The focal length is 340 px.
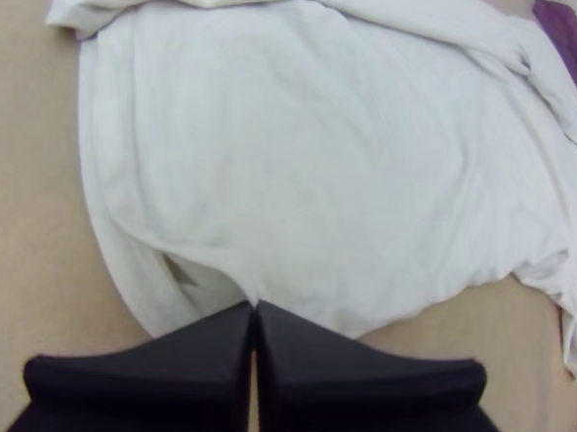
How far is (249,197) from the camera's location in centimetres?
14.6

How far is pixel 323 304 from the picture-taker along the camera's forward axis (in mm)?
142

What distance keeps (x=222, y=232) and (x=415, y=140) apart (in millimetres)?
142

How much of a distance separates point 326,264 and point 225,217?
49mm

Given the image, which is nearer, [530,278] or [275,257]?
[275,257]

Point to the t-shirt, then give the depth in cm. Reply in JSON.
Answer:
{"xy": [277, 157], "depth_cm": 16.5}

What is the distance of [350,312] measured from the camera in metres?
0.146

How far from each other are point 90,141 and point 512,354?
1.044 ft

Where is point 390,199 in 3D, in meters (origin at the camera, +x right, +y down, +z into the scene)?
(0.057, -0.009, 0.184)

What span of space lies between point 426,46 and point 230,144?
0.201 metres

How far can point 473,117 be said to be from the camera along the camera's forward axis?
24.2cm

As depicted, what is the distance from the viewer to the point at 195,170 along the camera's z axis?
5.82 inches

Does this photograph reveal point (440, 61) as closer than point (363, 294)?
No

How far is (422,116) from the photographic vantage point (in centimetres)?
21.5

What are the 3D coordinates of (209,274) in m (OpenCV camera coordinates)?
(-0.030, 0.023, 0.126)

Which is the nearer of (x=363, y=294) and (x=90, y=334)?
(x=90, y=334)

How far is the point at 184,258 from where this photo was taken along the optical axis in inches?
4.96

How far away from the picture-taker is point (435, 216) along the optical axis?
19.4 centimetres
